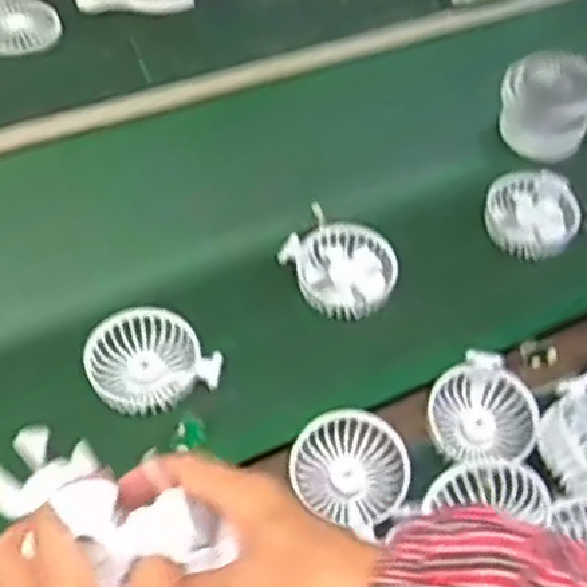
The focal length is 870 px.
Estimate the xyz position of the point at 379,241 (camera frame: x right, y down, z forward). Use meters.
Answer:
(0.079, -0.047, 0.790)

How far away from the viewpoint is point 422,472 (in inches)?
27.21

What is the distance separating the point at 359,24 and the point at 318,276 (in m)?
0.409

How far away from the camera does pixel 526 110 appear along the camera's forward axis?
2.853 ft

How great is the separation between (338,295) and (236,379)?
0.181 meters

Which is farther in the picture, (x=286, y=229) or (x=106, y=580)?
(x=286, y=229)

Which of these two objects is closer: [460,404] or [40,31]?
[460,404]

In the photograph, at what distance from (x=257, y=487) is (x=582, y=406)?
0.367 m

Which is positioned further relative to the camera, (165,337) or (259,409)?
(259,409)

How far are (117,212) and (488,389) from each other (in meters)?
0.401

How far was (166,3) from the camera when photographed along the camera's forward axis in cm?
100.3

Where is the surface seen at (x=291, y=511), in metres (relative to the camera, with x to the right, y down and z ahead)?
(-0.001, 0.097, 0.385)

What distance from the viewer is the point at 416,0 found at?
1048 millimetres

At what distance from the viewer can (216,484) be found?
0.410m

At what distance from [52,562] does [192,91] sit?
613mm

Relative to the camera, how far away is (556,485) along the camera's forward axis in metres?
0.617

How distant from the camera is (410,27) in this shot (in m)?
1.021

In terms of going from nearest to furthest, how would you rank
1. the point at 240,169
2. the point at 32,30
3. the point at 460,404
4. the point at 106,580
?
the point at 106,580 → the point at 460,404 → the point at 240,169 → the point at 32,30

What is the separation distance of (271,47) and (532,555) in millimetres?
788

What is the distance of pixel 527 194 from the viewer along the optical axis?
84.2 cm

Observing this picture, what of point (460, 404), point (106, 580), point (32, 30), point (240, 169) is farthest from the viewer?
point (32, 30)

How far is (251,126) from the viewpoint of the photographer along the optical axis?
2.699ft

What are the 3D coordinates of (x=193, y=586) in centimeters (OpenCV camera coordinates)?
(-4.4, 13.0, 38.8)
